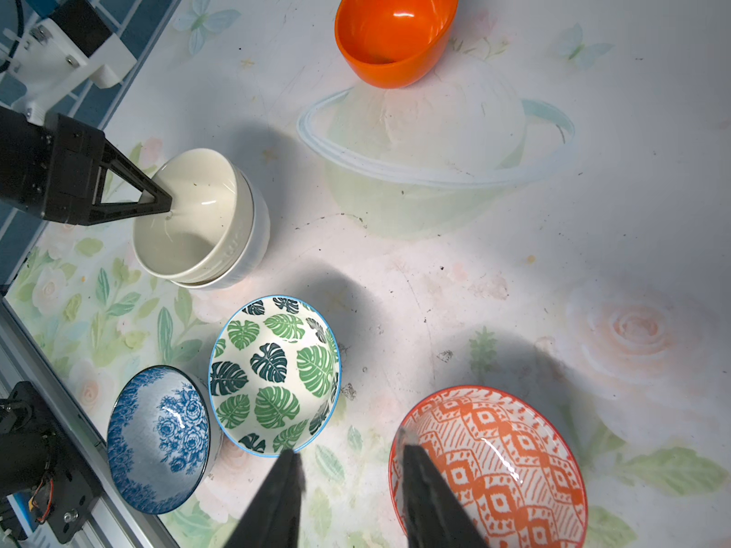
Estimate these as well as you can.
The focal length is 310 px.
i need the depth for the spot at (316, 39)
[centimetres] 38.0
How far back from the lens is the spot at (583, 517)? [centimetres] 18.7
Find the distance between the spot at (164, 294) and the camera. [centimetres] 35.6
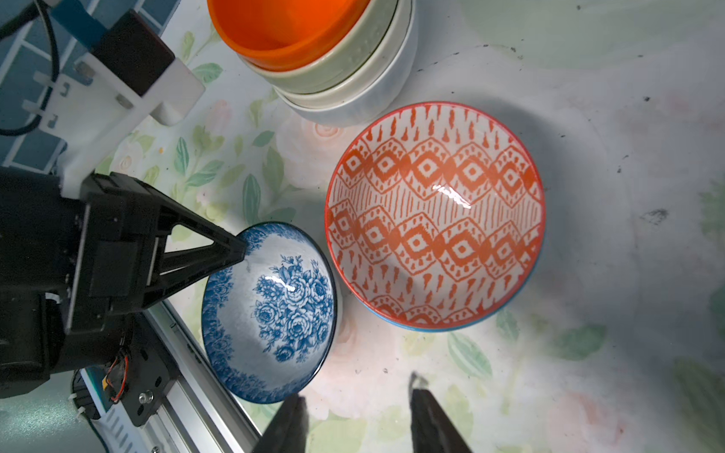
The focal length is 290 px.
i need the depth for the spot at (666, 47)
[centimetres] 20.3
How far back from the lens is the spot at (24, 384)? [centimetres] 22.8
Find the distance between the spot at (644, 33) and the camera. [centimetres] 20.8
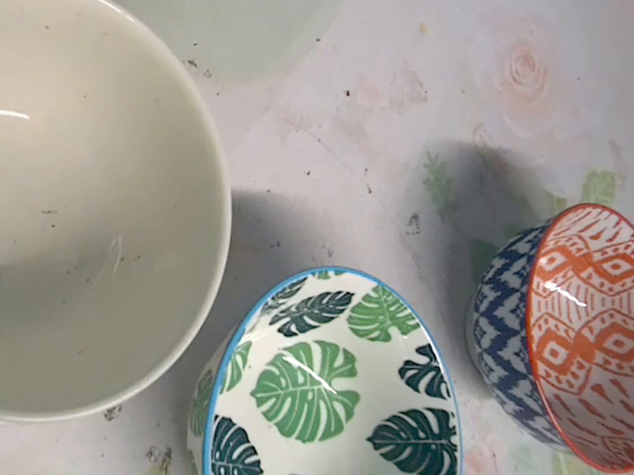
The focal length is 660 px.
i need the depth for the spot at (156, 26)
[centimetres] 27.9
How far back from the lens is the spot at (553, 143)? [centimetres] 46.7
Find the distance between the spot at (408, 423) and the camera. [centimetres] 30.2
